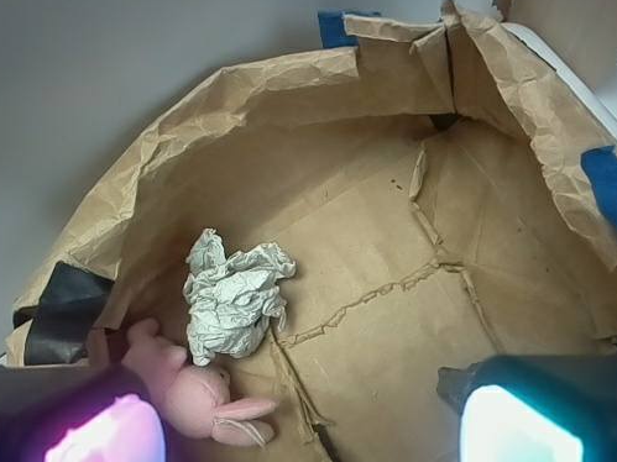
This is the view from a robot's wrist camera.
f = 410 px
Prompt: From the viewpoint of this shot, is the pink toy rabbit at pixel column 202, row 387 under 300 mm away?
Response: Yep

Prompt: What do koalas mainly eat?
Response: Eucalyptus leaves

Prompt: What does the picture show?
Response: A pink soft toy and a crumpled piece of white paper lie inside a container lined with brown paper, seen from a robot's gripper.

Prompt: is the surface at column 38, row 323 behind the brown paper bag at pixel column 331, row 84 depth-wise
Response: Nope

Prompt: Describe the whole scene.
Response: The camera looks down into a rounded container lined with creased brown paper, held in places with blue and black tape. A crumpled white paper and a pink stuffed toy lie on the left, and a dark object is partly visible near the lower right. Two gripper fingertips with bright glowing patches show at the bottom of the view.

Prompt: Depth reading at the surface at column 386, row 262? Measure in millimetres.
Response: 236 mm

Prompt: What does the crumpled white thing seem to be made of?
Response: Thin crumpled paper

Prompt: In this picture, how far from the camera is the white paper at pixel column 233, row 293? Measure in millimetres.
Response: 197 mm

